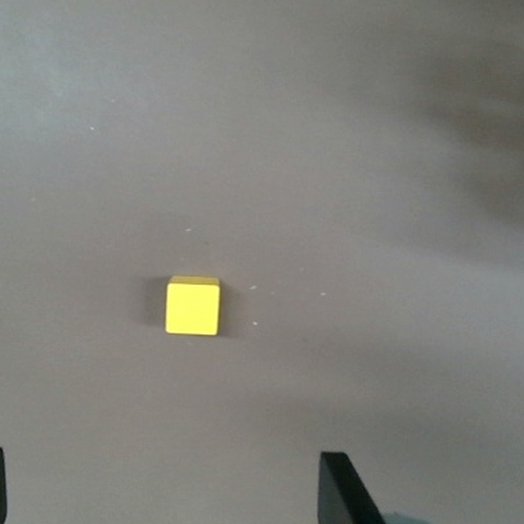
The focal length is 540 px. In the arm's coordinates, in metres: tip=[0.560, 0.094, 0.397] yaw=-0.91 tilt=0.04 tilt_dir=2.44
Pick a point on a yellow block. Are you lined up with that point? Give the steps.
Yellow block: at (194, 296)
Where the gripper would land: (203, 286)
Offset right in the image ~ -0.010 m
Offset up in the image ~ -0.010 m
Image right, in the arm's axes = (cos(yaw), sin(yaw)) = (cos(-0.91), sin(-0.91)) = (0.614, -0.790)
Image up, in the arm's axes = (-sin(yaw), cos(yaw)) = (0.790, 0.614)
Move = offset right * image right + offset up * image up = -0.010 * (0.614, -0.790) + (-0.010) * (0.790, 0.614) = (-0.014, 0.002) m
Goal = tip + move = (0.560, 0.094) + (-0.014, 0.002) = (0.546, 0.096) m
Length of the move = sqrt((-0.014)**2 + 0.002**2) = 0.014 m
Lined up (within 0.02 m)? 0.014 < 0.02, so yes
